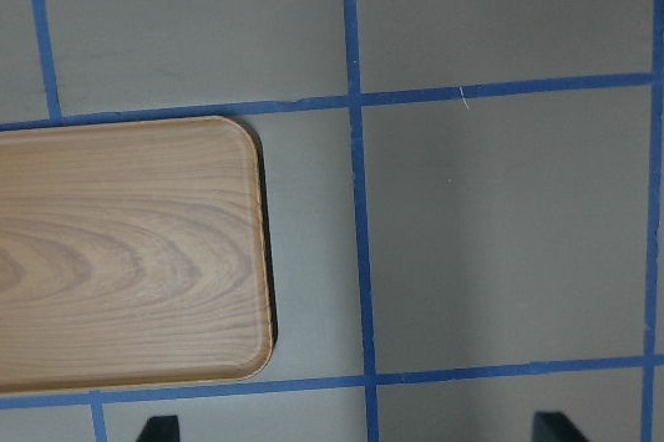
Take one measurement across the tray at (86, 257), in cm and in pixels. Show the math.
Real span ~ 22.4 cm
Edge pixels: (76, 128), (94, 386)
Apparent span = sqrt((94 - 76)**2 + (386 - 128)**2) = 259 px
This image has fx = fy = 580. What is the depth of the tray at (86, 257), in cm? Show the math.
Depth = focal length * real span / apparent span = 580 * 22.4 / 259 = 50.2 cm
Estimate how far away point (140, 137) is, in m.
0.469
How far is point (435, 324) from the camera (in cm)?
49.6
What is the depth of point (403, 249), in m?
0.485
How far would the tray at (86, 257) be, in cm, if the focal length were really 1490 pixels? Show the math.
Depth = focal length * real span / apparent span = 1490 * 22.4 / 259 = 128.9 cm
